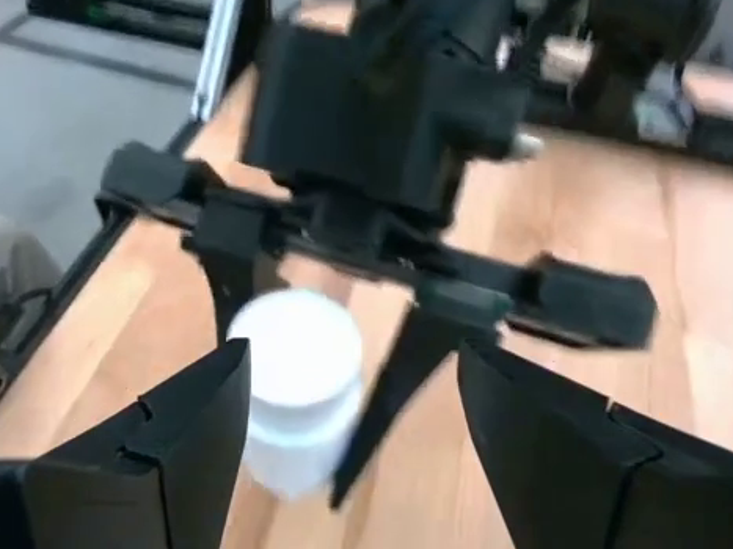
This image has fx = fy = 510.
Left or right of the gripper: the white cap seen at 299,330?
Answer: left
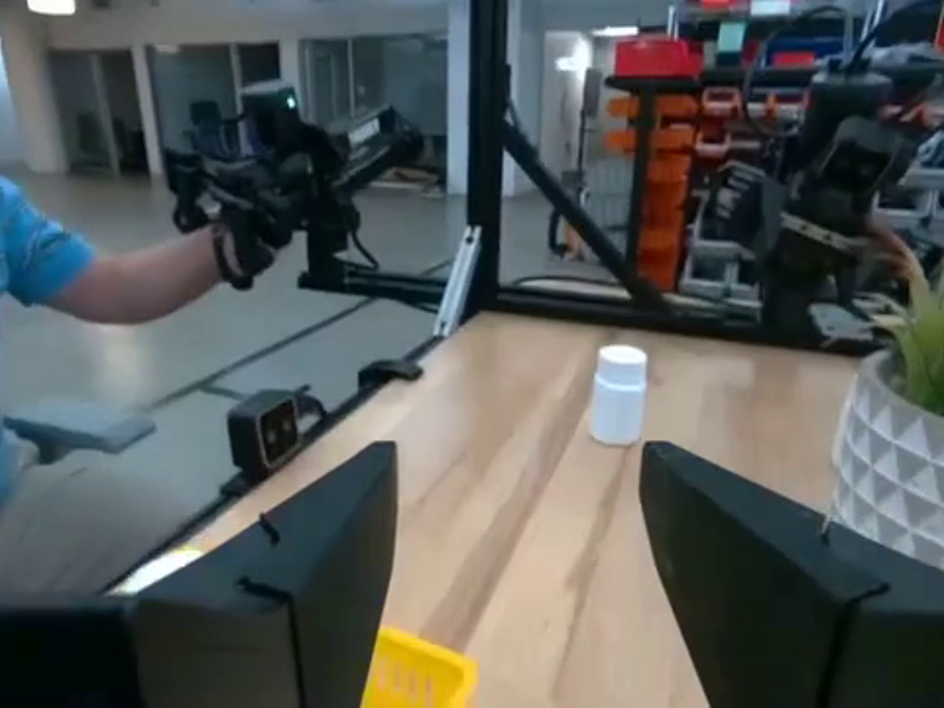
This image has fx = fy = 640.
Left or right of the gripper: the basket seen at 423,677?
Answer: left
